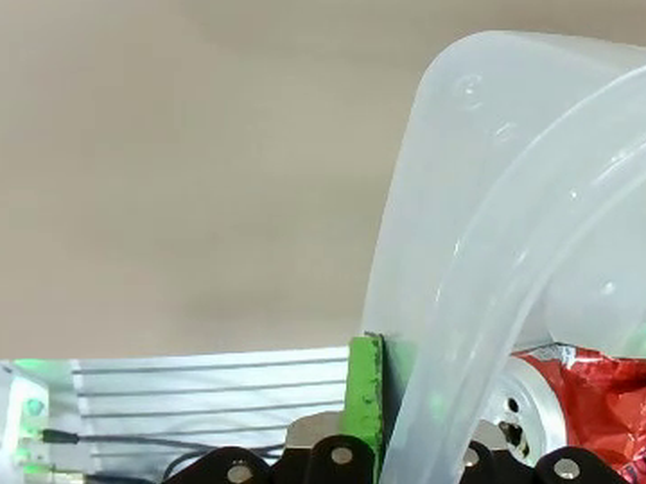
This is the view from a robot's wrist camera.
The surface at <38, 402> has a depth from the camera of 22 inches.
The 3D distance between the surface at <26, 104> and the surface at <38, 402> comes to 14 inches.
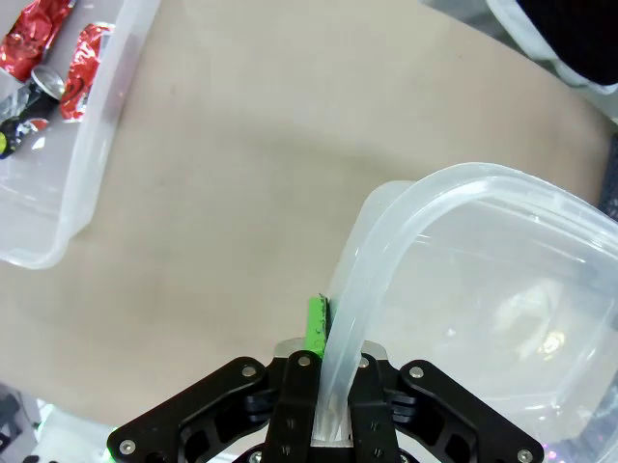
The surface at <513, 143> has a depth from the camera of 14 inches.
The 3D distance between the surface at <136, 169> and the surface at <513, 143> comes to 16 inches.
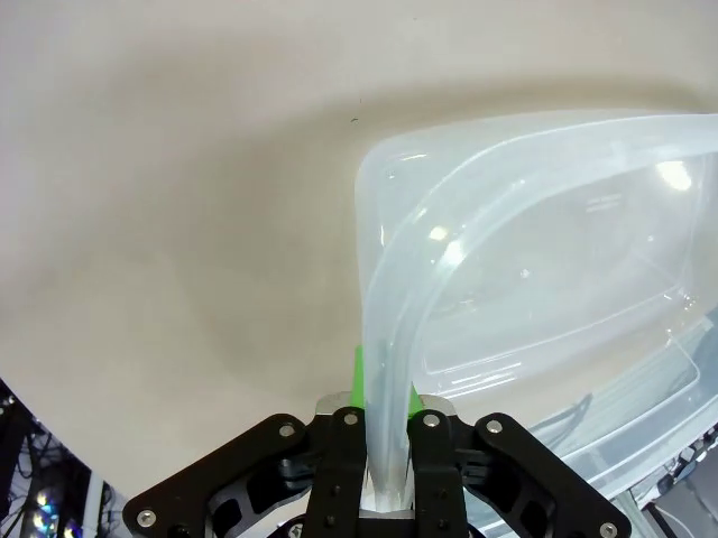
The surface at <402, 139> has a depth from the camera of 6 inches.
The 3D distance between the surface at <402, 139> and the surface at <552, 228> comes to 4 inches.
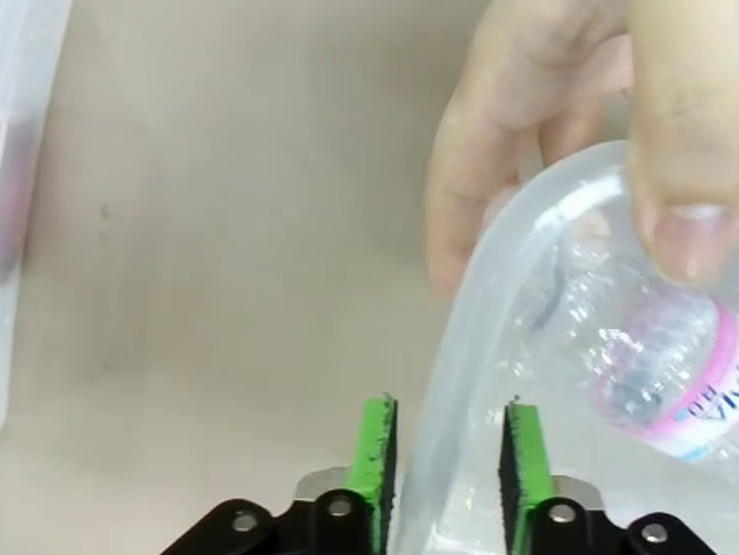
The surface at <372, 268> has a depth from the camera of 13 inches.
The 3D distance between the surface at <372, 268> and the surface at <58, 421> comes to 9 inches.
